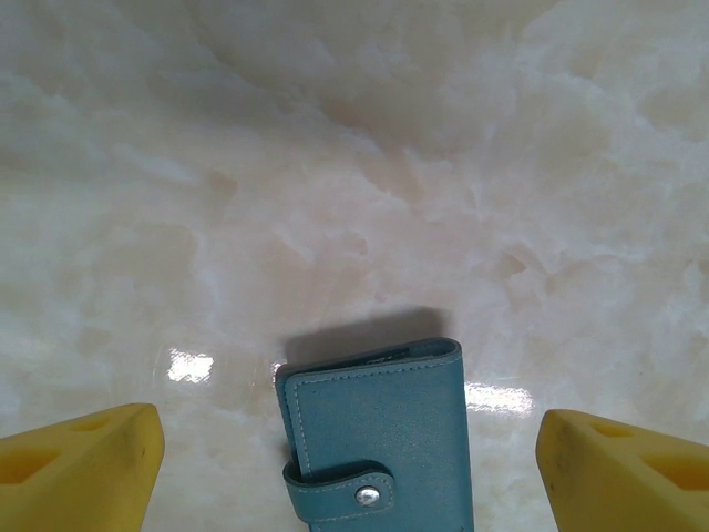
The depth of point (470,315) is 7.3 inches.
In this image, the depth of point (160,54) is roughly 5.7 inches.
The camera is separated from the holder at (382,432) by 6.8 inches.
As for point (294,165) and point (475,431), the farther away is point (475,431).
